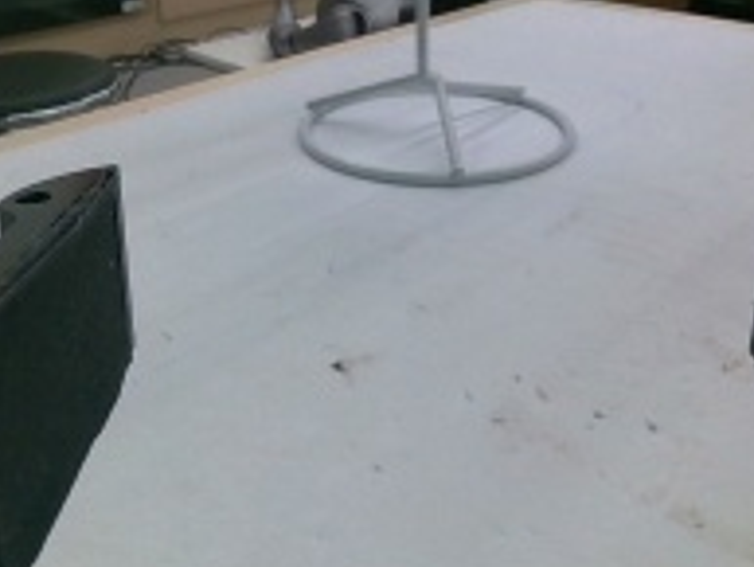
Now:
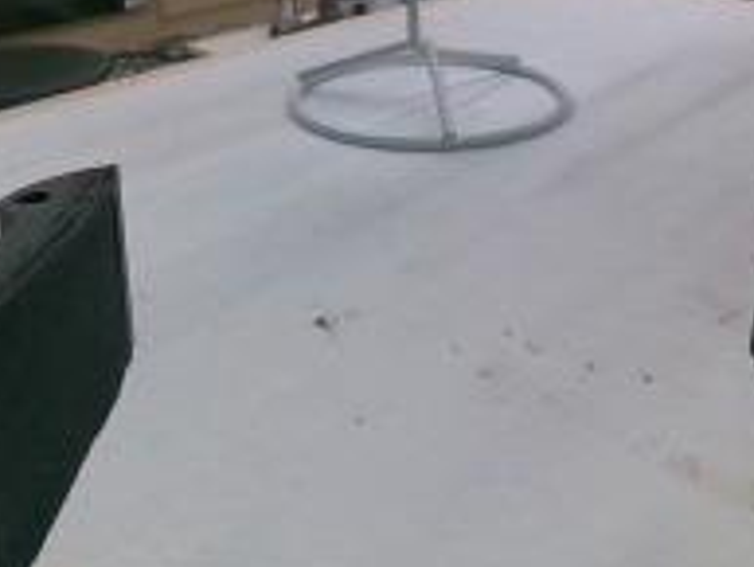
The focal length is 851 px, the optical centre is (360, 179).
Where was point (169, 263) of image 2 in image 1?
[188, 302]
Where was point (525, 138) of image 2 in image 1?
[531, 174]
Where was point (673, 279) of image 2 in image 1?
[677, 325]
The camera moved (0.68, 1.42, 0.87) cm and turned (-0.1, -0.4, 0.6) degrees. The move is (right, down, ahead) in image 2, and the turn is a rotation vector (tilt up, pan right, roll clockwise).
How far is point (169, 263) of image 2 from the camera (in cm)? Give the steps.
Same point in image 1: (188, 302)
Lens distortion: small
Corrected for the turn = (188, 302) rotated by (0.1, 0.4, -0.6) degrees = (196, 302)
Shift in y = 302 - 263 = 39 px
Pixels from centre = 302 - 179 = 123 px
Depth = (focal length × move down - pixels from centre × move ahead) / shift = (851 × 1.42 - 123 × 0.87) / 39 = (1208.42 - 107.01) / 39 = 1101.41 / 39 = 28.2 cm
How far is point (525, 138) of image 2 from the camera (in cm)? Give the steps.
Same point in image 1: (531, 174)
Lens distortion: small
Corrected for the turn = (531, 174) rotated by (0.1, 0.4, -0.6) degrees = (537, 171)
Shift in y = 171 - 138 = 33 px
Pixels from centre = 171 - 179 = -8 px
Depth = (focal length × move down - pixels from centre × move ahead) / shift = (851 × 1.42 - (-8) × 0.87) / 33 = (1208.42 - (-6.96)) / 33 = 1215.38 / 33 = 36.8 cm
